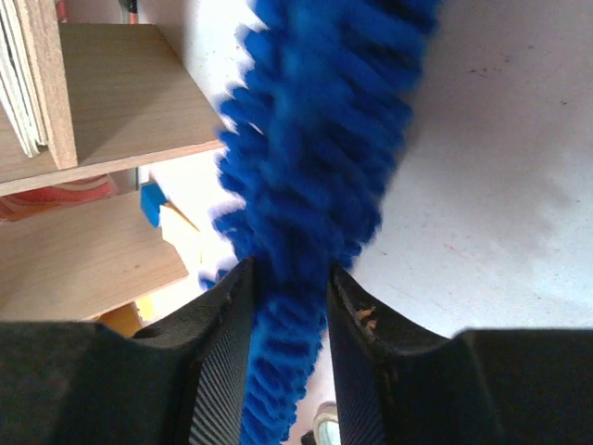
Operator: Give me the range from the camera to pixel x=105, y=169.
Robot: 24.1 centimeters
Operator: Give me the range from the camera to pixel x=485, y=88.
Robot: 14.0 centimeters
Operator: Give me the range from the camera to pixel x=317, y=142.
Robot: 13.4 centimeters
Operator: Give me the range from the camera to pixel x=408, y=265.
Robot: 19.7 centimeters
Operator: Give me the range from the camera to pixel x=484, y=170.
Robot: 15.0 centimeters
